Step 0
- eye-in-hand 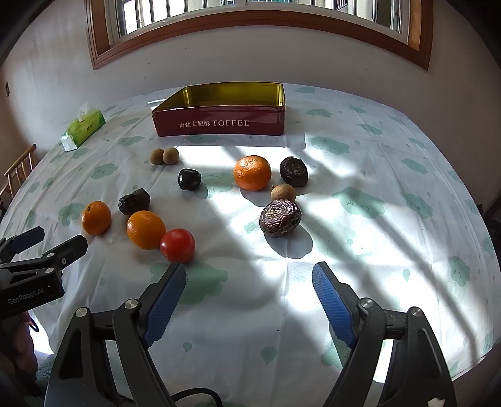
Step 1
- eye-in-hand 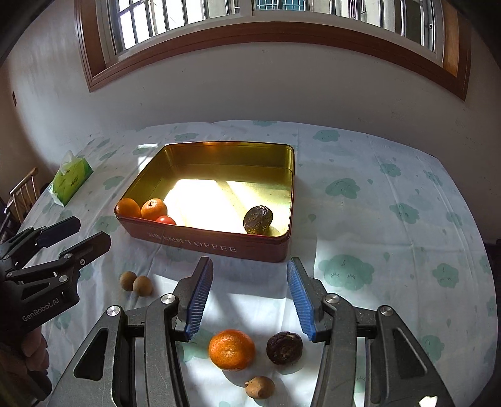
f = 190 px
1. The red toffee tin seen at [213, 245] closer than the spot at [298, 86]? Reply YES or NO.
YES
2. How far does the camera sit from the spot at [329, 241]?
22.8 cm
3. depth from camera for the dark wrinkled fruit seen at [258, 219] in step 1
22.5 cm
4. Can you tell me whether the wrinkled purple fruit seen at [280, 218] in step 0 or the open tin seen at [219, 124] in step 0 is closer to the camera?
The wrinkled purple fruit
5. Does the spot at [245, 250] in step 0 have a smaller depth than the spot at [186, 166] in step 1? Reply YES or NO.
YES
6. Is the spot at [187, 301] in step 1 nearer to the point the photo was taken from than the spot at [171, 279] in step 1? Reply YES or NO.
YES
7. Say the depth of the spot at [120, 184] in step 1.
34.4 cm
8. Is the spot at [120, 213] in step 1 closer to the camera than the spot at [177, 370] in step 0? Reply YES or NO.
NO
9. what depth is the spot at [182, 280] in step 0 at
10.7 cm
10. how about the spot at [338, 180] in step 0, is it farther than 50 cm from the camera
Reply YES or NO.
NO
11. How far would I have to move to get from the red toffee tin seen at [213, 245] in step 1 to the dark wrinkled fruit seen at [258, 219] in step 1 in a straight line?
6.0 cm
